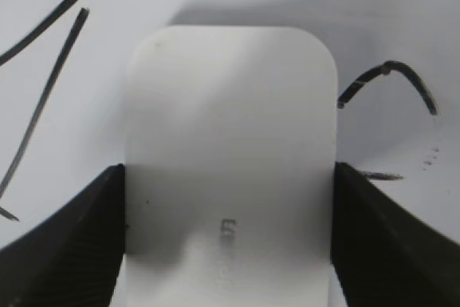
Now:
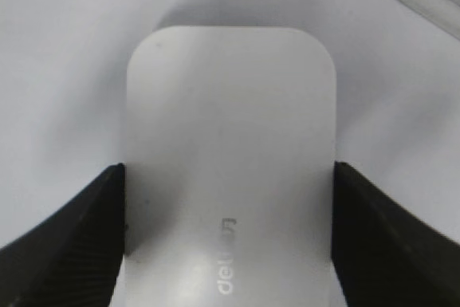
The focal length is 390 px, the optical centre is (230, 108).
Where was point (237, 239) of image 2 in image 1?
moved
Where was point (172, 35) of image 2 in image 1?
moved
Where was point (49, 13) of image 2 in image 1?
[422, 5]
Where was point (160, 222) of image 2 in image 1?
moved
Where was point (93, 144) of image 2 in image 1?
[425, 143]
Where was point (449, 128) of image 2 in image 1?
out of view
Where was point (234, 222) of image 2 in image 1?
moved
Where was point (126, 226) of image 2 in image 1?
on the gripper
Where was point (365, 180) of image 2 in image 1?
on the gripper
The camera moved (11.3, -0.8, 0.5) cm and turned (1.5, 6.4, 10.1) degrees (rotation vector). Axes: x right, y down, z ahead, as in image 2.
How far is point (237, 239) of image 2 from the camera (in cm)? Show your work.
In image 1: it moved, so can't triangulate
Estimated depth ≈ 11.3 cm
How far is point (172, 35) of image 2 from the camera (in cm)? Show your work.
In image 1: it moved, so can't triangulate
Estimated depth ≈ 11.6 cm
